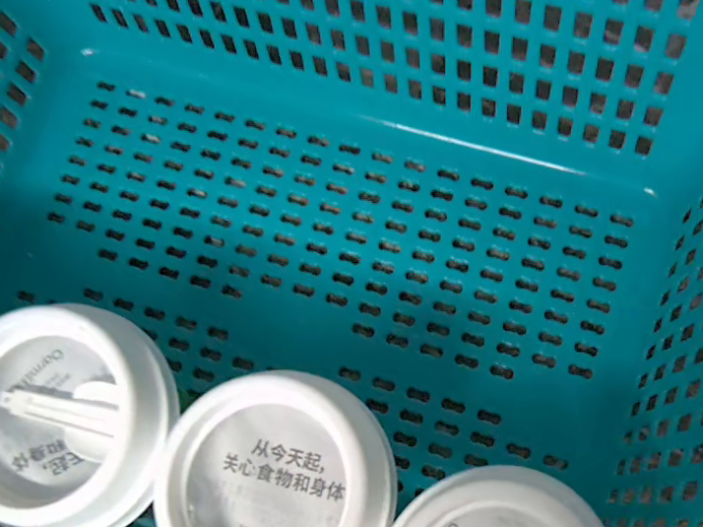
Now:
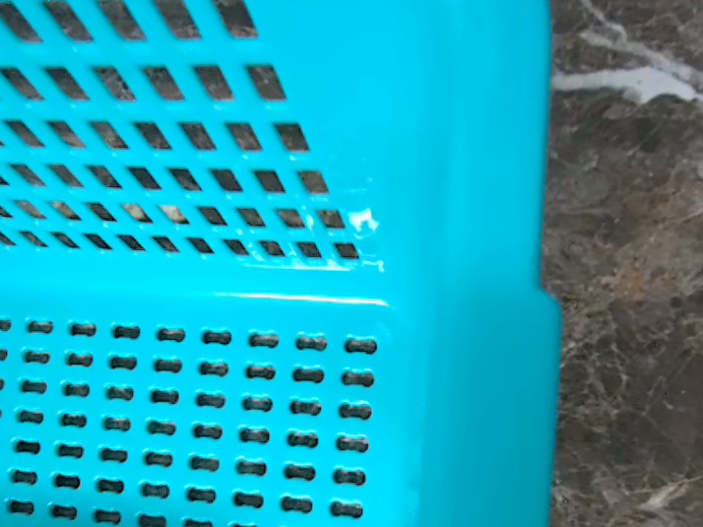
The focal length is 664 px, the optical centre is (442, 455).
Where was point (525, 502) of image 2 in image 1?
out of view
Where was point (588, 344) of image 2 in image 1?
out of view
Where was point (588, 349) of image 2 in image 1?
out of view
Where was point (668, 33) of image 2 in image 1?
out of view
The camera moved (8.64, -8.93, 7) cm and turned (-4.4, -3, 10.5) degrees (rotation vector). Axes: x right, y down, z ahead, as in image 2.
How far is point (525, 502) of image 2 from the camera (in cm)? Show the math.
In image 1: out of view, so can't triangulate
Estimated depth ≈ 8.1 cm
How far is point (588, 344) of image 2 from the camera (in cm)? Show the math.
In image 1: out of view, so can't triangulate
Estimated depth ≈ 18.8 cm
